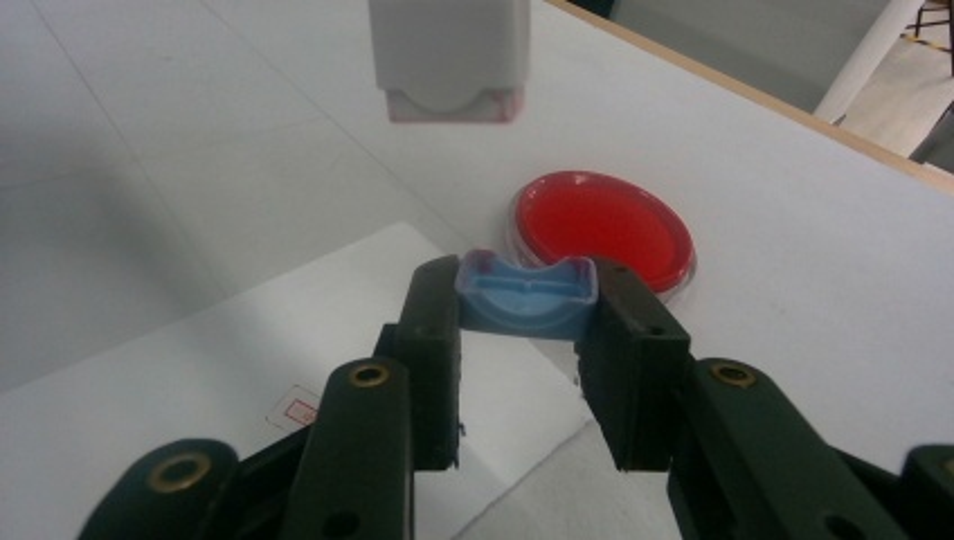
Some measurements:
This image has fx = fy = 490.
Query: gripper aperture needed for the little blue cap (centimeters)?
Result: 1.1 cm
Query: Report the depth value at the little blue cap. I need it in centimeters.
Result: 8.1 cm
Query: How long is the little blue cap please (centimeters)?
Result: 2.3 cm
